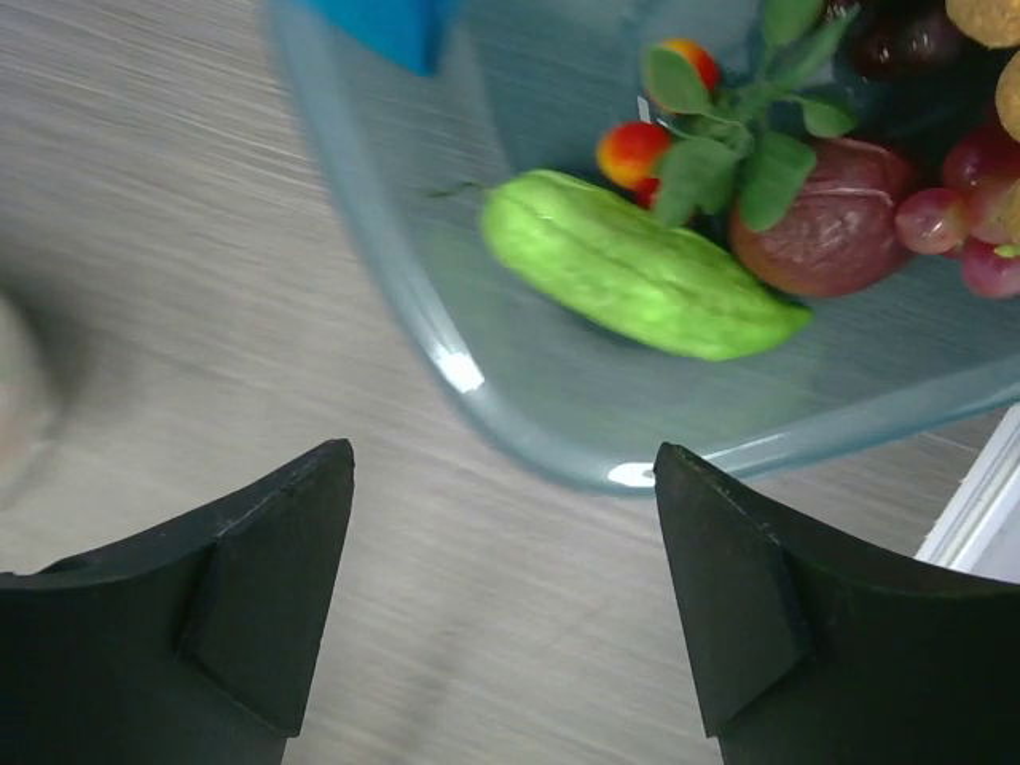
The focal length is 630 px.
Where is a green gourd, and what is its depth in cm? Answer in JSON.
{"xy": [638, 271], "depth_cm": 22.3}
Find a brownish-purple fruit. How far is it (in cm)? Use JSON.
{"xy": [837, 239], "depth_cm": 20.0}
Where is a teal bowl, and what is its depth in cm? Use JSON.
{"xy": [526, 431], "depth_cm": 30.2}
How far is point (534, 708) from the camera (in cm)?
35.0
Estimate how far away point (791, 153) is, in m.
0.202
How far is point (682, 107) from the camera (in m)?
0.213
